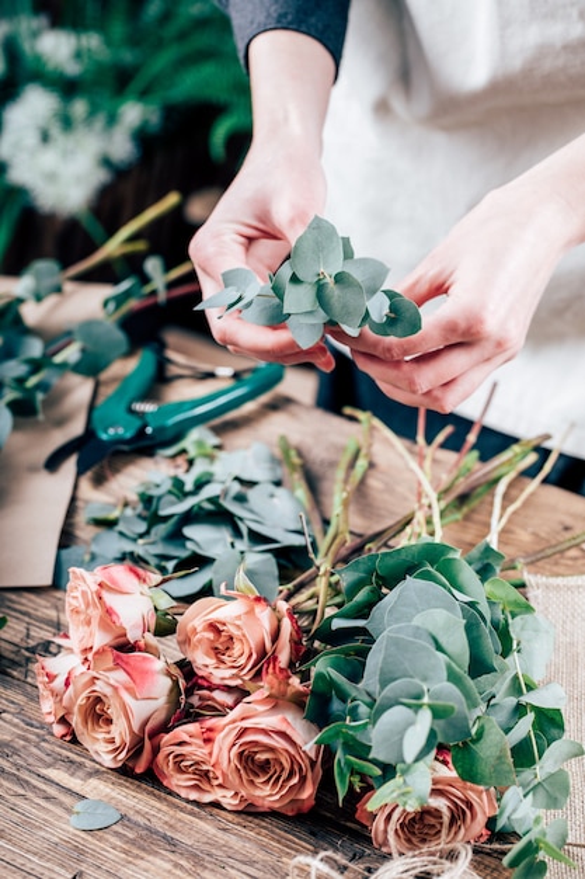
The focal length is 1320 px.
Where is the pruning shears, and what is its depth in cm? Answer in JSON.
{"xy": [163, 417], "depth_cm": 92.7}
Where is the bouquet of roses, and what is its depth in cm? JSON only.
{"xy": [185, 697], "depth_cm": 68.1}
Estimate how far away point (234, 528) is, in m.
0.82
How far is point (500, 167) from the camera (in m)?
0.88
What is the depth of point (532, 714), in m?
0.63
